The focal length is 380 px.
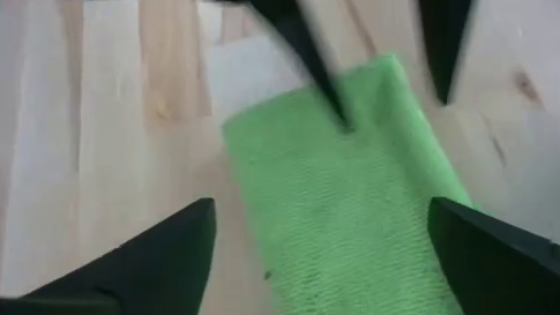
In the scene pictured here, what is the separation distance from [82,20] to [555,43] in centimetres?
31.5

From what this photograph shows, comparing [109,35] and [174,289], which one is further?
[109,35]

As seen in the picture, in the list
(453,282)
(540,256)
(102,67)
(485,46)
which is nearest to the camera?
(540,256)

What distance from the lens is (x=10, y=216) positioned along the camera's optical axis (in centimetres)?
23.1

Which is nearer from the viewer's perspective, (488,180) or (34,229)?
(488,180)

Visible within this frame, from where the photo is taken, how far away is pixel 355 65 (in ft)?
0.72

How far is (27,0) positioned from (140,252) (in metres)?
0.32

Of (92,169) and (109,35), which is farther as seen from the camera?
(109,35)

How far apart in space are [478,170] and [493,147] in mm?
15

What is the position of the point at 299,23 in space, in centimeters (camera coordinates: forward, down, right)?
(12.9, -4.7, 0.7)

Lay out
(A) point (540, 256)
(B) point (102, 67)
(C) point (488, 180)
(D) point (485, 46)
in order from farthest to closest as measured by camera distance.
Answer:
(B) point (102, 67), (D) point (485, 46), (C) point (488, 180), (A) point (540, 256)

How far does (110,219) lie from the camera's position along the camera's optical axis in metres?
0.22

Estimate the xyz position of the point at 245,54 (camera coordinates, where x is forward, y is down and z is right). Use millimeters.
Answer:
(240, -66, -22)

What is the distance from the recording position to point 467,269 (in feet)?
0.29

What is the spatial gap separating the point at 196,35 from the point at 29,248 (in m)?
0.16

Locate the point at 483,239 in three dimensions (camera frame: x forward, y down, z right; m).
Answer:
(0.081, 0.018, 0.045)

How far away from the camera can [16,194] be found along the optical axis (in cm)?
23.5

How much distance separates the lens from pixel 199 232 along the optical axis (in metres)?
0.09

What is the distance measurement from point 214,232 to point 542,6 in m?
0.23

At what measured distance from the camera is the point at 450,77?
0.15m

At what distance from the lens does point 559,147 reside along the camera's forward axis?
7.11 inches

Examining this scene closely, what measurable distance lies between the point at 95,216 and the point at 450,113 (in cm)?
20.7

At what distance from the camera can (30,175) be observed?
0.24 m
